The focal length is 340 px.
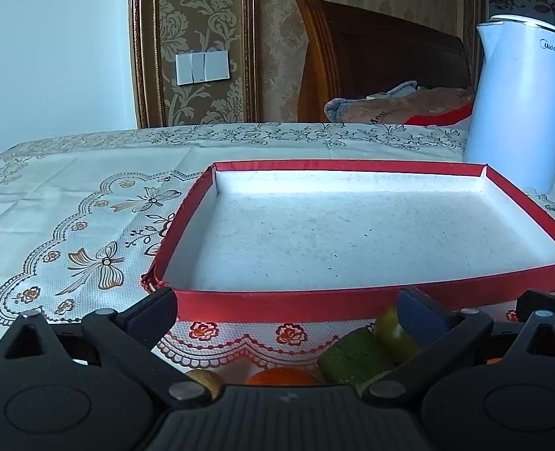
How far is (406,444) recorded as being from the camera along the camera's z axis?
1.80 inches

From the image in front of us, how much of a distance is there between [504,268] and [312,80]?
109.6cm

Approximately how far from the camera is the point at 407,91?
56.70 inches

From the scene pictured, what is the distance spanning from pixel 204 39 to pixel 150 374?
1000 millimetres

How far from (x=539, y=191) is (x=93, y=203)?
56.5 cm

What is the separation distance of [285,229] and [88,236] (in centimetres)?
18.6

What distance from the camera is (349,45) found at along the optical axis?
120.1 cm

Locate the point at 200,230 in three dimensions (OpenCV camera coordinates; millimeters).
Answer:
(-65, 4, 288)

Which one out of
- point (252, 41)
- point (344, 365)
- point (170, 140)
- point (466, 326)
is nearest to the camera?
point (466, 326)

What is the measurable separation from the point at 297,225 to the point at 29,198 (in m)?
0.347

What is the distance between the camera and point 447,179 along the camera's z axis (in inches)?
13.70

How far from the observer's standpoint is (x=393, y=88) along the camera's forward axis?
4.740ft

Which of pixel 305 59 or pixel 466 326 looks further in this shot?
pixel 305 59

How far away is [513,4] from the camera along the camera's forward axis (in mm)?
2275

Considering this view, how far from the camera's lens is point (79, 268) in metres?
0.249

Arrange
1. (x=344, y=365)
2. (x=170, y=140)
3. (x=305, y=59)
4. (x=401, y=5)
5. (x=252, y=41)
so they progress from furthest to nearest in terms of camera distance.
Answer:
(x=401, y=5), (x=305, y=59), (x=252, y=41), (x=170, y=140), (x=344, y=365)

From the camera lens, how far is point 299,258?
0.260 metres

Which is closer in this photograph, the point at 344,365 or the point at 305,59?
the point at 344,365

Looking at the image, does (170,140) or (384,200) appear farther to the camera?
(170,140)

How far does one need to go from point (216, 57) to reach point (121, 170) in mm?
637

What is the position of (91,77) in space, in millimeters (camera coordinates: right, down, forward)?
(-499, -385, 750)

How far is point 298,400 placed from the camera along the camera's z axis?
58 mm

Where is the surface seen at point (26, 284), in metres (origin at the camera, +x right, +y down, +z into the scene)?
(-0.207, 0.051, 0.224)
